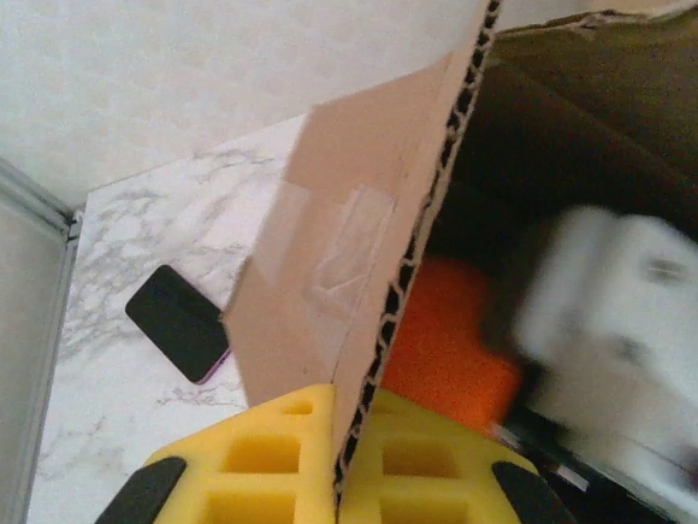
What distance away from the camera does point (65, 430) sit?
0.476m

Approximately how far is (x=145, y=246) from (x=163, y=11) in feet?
0.863

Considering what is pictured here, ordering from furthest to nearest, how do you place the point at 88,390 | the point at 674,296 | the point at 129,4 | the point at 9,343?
the point at 9,343, the point at 88,390, the point at 129,4, the point at 674,296

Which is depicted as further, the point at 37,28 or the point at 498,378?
the point at 37,28

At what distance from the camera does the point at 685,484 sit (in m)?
0.098

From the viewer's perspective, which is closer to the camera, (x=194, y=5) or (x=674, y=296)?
(x=674, y=296)

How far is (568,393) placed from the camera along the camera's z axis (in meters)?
0.097

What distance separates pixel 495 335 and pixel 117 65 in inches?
21.15

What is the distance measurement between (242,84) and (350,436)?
0.554 meters

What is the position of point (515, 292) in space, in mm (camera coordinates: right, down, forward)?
(40, 7, 113)

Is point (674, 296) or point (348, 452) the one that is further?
point (674, 296)

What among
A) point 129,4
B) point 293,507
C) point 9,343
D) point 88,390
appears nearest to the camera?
point 293,507

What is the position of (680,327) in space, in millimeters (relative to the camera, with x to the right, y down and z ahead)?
(70, 14, 100)

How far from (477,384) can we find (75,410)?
1.655ft

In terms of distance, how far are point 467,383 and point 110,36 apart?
0.522 meters

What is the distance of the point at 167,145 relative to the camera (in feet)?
1.998

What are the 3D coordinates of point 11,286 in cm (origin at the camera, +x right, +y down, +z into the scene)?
(-42.7, 3.0, 57.7)

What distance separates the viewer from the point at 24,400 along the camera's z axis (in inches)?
21.57

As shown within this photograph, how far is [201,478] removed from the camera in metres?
0.060

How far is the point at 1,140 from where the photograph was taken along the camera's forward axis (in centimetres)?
56.3

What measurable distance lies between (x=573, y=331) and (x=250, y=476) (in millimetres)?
71

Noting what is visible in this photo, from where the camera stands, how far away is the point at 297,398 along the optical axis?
0.274 feet

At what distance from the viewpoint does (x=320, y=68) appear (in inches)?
21.43
